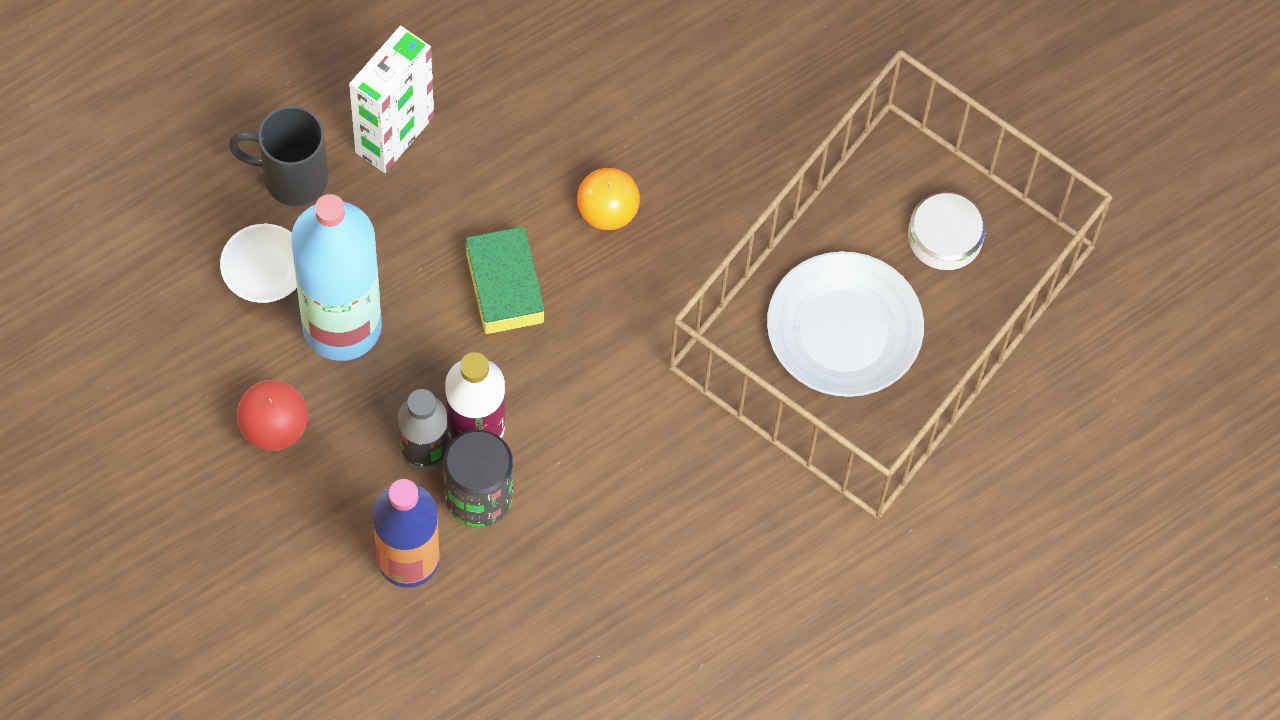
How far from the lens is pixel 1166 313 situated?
418.5 cm

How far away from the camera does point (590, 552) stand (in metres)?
4.05

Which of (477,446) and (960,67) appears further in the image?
(960,67)

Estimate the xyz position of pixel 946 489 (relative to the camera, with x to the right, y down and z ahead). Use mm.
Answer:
(336, 142, 4097)

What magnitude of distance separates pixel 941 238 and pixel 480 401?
22.58 inches

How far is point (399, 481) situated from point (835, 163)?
0.70 meters

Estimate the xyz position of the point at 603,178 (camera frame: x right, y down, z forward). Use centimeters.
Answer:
(-4.1, -20.2, 415.6)

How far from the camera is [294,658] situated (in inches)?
157.42

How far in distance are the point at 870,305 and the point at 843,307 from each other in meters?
0.03

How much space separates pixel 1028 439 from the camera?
4.12 meters

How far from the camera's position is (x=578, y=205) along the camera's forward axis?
13.700ft

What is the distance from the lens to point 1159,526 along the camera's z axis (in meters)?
4.09

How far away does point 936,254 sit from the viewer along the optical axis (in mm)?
4166

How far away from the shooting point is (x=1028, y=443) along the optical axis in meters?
4.12

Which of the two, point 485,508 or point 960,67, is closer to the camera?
point 485,508

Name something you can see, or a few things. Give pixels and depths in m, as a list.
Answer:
- sponge (504, 280): 4.132 m

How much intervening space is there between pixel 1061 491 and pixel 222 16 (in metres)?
1.10
